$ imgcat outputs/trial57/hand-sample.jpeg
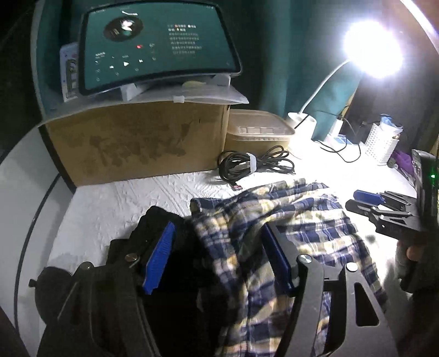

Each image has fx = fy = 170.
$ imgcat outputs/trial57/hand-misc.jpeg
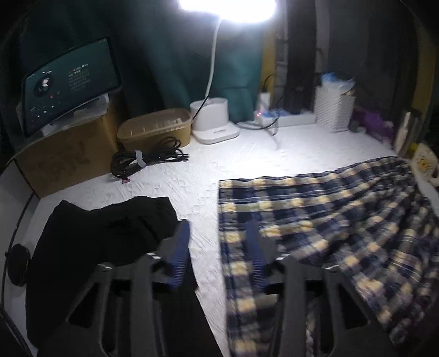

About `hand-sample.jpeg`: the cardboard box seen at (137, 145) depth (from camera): 19.9 cm
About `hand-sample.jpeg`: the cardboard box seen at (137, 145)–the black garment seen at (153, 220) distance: 10.3 cm
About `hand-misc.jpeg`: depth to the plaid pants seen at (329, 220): 17.6 cm
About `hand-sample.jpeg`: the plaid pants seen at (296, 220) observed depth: 14.6 cm
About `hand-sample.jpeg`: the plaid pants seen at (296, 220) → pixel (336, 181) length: 22.3 cm
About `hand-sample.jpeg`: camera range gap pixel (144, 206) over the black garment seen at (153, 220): 5.2 cm
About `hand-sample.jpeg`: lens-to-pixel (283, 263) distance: 7.3 cm
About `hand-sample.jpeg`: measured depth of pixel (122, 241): 15.8 cm
